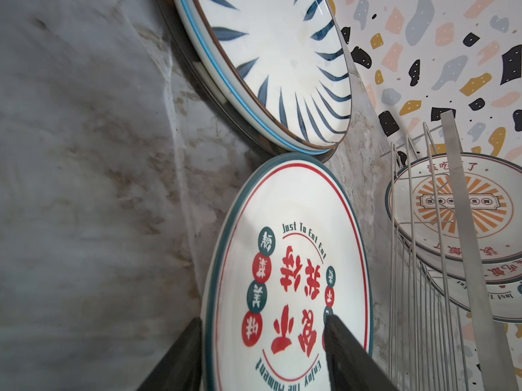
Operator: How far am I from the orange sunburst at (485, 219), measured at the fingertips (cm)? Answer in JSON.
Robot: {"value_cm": 35.9}
